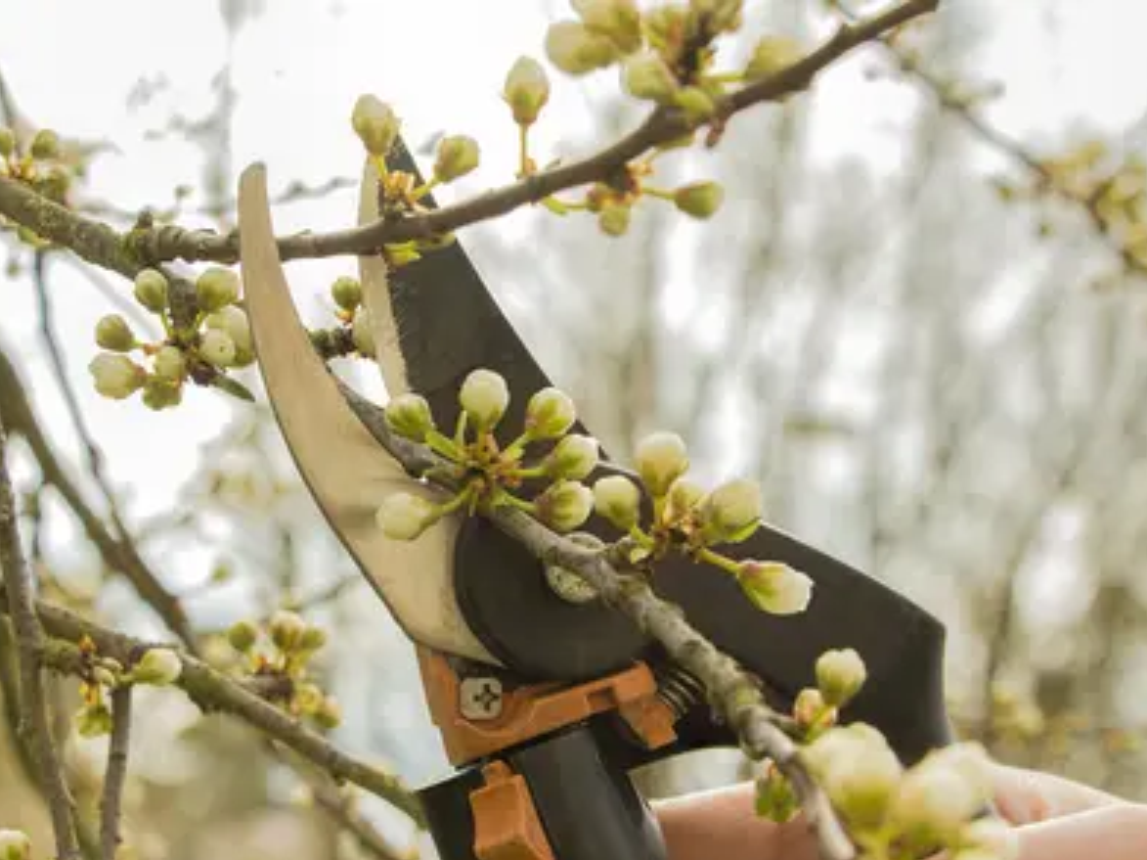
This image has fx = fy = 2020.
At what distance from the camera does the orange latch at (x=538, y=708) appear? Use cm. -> 32.8 cm.
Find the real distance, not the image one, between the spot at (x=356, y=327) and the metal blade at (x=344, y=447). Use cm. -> 2.0 cm.
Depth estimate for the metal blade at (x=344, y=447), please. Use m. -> 0.308 m.
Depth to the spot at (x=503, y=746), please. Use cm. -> 32.8 cm.
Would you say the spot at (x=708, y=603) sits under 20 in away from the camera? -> Yes.
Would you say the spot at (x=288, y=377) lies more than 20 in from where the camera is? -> No.
